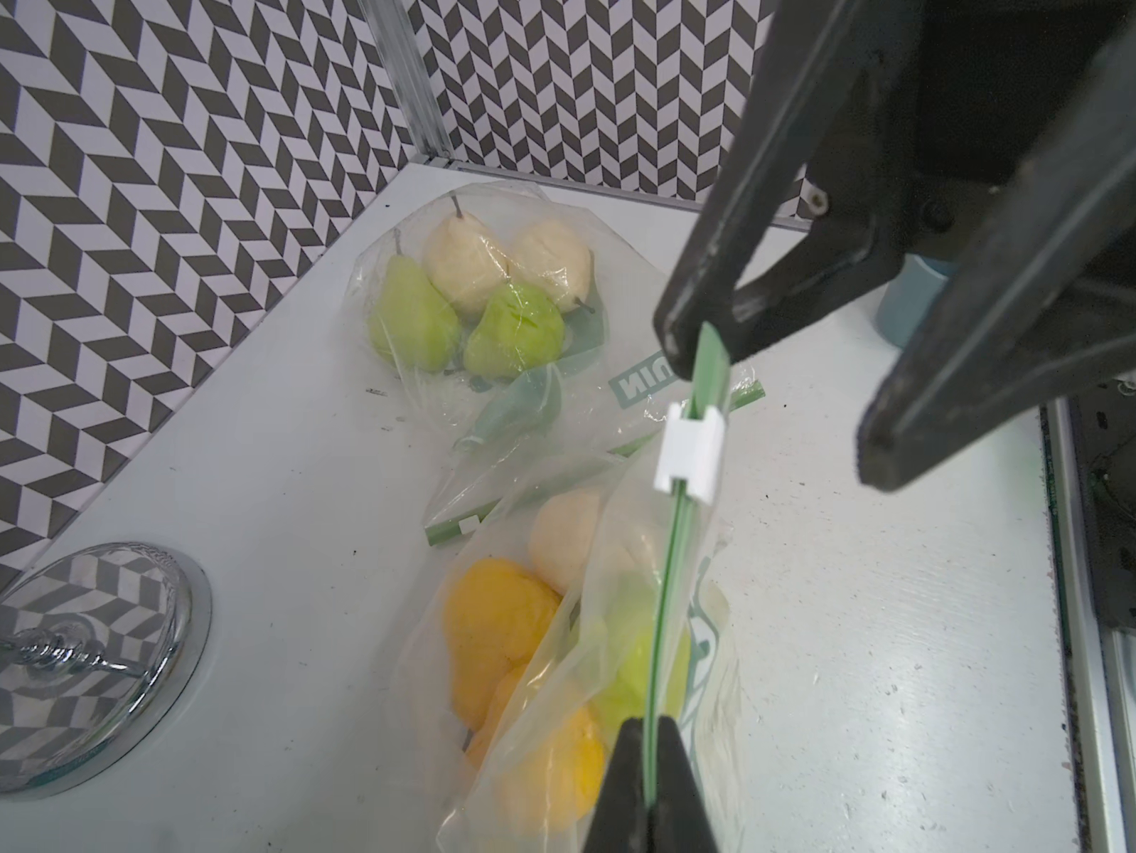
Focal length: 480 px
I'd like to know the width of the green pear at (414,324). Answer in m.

0.069 m

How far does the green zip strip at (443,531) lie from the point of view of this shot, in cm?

34.8 cm

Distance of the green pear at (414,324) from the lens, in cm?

37.6 cm

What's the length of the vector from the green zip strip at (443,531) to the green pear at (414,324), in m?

0.154 m

